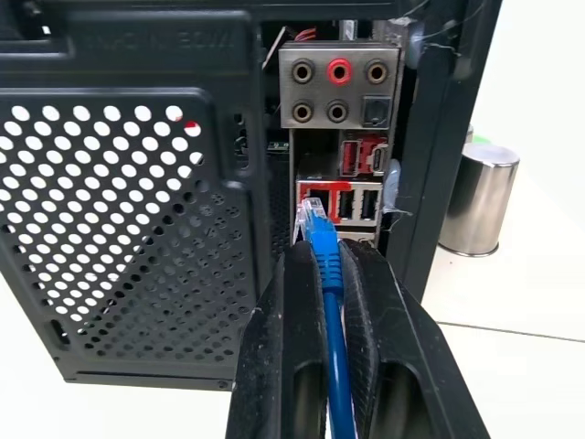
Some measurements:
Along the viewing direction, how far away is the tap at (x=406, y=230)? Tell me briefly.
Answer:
I don't see the tap anywhere in the frame.
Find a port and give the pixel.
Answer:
(x=317, y=195)
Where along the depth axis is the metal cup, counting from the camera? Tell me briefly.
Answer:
It's 28.1 cm away.
